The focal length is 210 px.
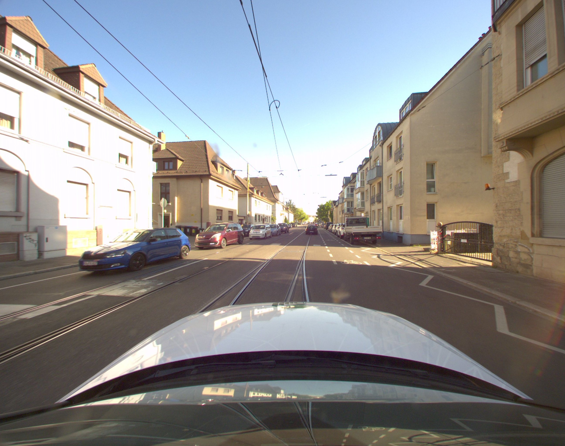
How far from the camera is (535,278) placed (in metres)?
5.93

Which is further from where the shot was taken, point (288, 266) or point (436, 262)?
point (436, 262)

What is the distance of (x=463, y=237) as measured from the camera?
35.5 feet

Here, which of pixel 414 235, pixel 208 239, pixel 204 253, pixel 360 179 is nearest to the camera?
pixel 204 253

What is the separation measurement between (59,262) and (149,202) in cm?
735

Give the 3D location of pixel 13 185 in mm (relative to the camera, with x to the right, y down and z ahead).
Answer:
(-11038, -1458, 8539)

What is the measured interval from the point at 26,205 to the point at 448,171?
22.4 metres

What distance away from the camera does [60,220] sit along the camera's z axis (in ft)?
32.4

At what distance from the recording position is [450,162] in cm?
1411

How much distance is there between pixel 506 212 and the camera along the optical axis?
7075 millimetres

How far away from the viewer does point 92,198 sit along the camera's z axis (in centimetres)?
1140

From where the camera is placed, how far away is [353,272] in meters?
6.74

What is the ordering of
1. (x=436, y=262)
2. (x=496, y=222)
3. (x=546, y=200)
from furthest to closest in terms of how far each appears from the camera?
(x=436, y=262)
(x=496, y=222)
(x=546, y=200)

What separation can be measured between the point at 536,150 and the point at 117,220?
18800mm

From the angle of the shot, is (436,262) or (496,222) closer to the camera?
(496,222)

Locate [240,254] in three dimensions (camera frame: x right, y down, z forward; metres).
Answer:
(-2.21, 1.58, 10.23)

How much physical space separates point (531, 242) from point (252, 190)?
41877 mm

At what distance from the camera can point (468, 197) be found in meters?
14.0

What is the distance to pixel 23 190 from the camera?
8705 millimetres

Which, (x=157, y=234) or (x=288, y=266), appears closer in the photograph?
(x=288, y=266)

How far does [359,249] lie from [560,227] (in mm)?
8267

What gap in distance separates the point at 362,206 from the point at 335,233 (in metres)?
5.17

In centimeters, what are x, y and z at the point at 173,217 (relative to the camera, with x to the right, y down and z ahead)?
(-1296, -47, 2417)
